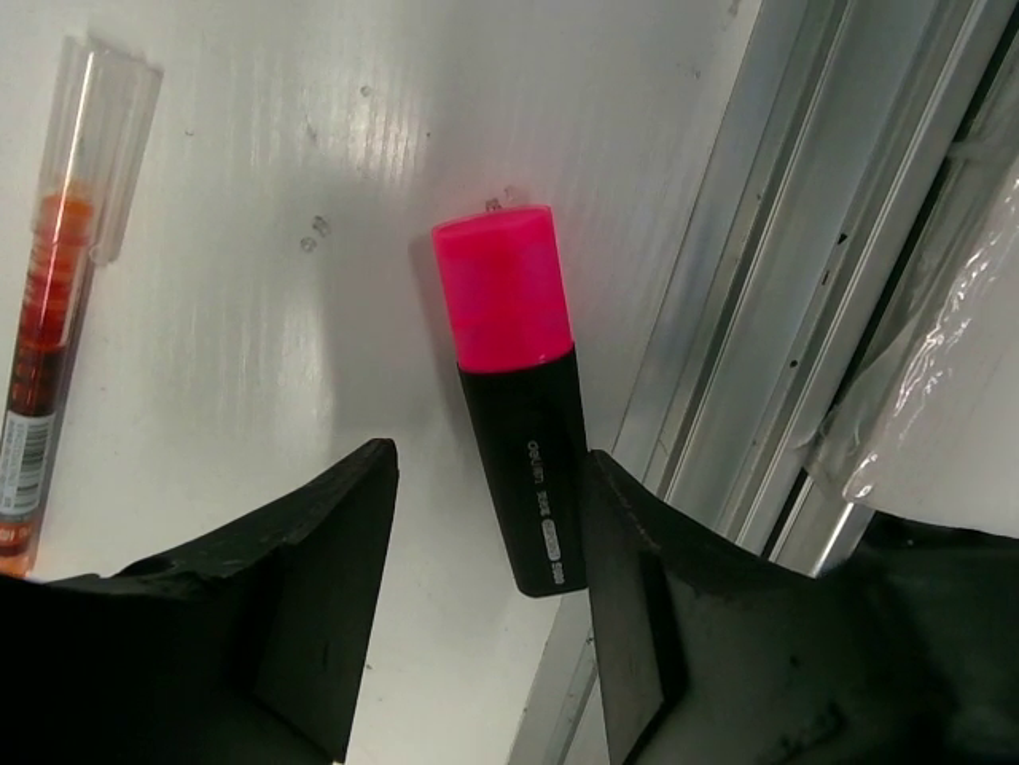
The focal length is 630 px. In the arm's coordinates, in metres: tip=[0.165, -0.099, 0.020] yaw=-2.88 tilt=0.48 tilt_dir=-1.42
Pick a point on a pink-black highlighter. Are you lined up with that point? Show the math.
Pink-black highlighter: pixel (518, 415)
Spot straight below the gripper: (483, 452)
Gap right in the image ~ 0.008 m
Gap up in the image ~ 0.011 m
Image right, in the arm's axes = (cos(yaw), sin(yaw)) = (cos(-2.88), sin(-2.88)) = (-0.966, -0.259)
Image up, in the arm's axes = (-sin(yaw), cos(yaw)) = (0.259, -0.966)
Move = gap right * image right + gap up * image up = 0.008 * (-0.966, -0.259) + 0.011 * (0.259, -0.966) = (-0.005, -0.013) m
Goal = tip + move = (0.165, -0.099) + (-0.005, -0.013) = (0.160, -0.112) m
Distance to move = sqrt((-0.005)**2 + (-0.013)**2) = 0.014 m
Lined up (within 0.02 m)? 0.014 < 0.02, so yes
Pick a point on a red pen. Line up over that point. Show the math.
Red pen: pixel (46, 335)
Spot straight below the gripper: (483, 452)
Gap right in the image ~ -0.097 m
Gap up in the image ~ 0.030 m
Image right, in the arm's axes = (cos(yaw), sin(yaw)) = (cos(-2.88), sin(-2.88)) = (-0.966, -0.259)
Image up, in the arm's axes = (-sin(yaw), cos(yaw)) = (0.259, -0.966)
Move = gap right * image right + gap up * image up = -0.097 * (-0.966, -0.259) + 0.030 * (0.259, -0.966) = (0.101, -0.004) m
Goal = tip + move = (0.165, -0.099) + (0.101, -0.004) = (0.266, -0.103) m
Distance to move = sqrt(0.101**2 + (-0.004)**2) = 0.101 m
Already lined up (within 0.02 m)? 0.101 >= 0.02, so no
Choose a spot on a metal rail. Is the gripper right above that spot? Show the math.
Metal rail: pixel (796, 319)
Spot straight below the gripper: (483, 452)
Gap right in the image ~ 0.084 m
Gap up in the image ~ 0.026 m
Image right, in the arm's axes = (cos(yaw), sin(yaw)) = (cos(-2.88), sin(-2.88)) = (-0.966, -0.259)
Image up, in the arm's axes = (-sin(yaw), cos(yaw)) = (0.259, -0.966)
Move = gap right * image right + gap up * image up = 0.084 * (-0.966, -0.259) + 0.026 * (0.259, -0.966) = (-0.074, -0.047) m
Goal = tip + move = (0.165, -0.099) + (-0.074, -0.047) = (0.091, -0.146) m
Distance to move = sqrt((-0.074)**2 + (-0.047)**2) = 0.088 m
Lined up (within 0.02 m)? 0.088 >= 0.02, so no
